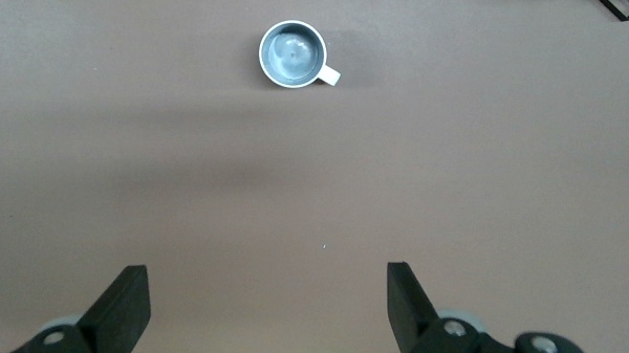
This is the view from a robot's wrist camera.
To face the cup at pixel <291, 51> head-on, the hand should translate 9 millimeters to the right and 111 millimeters up.
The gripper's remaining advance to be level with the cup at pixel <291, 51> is 431 millimeters.
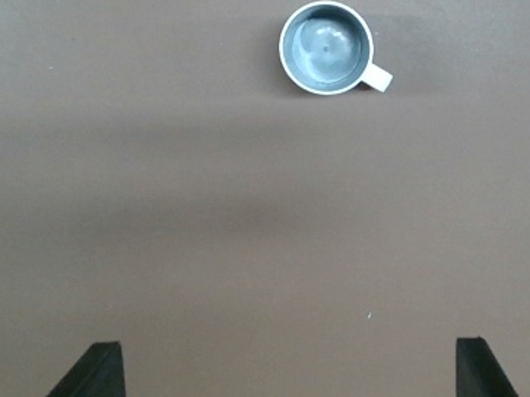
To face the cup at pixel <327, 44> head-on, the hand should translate 13 millimeters to the right and 111 millimeters up.
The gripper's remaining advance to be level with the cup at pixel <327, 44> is 430 millimeters.
